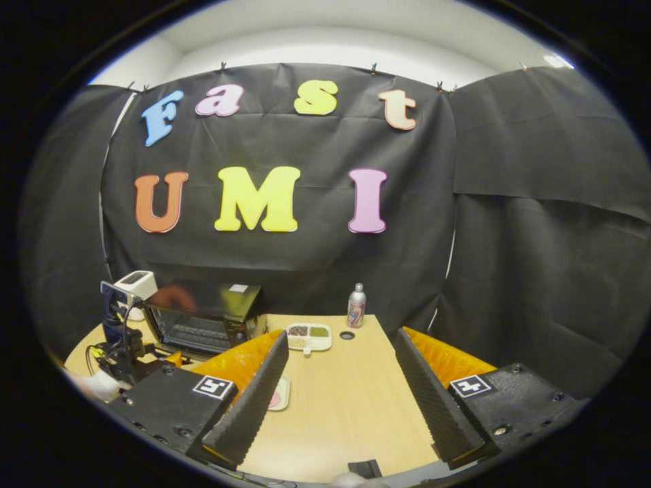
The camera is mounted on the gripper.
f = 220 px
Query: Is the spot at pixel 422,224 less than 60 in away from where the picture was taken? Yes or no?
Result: Yes.
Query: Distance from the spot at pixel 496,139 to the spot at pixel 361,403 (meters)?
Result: 1.117 m.
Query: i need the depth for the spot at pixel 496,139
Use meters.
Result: 0.560 m.
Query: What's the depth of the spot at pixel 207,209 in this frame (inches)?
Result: 31.7 in.
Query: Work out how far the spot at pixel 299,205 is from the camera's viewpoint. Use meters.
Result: 0.855 m.
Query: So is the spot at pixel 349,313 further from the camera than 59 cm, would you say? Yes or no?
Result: Yes.
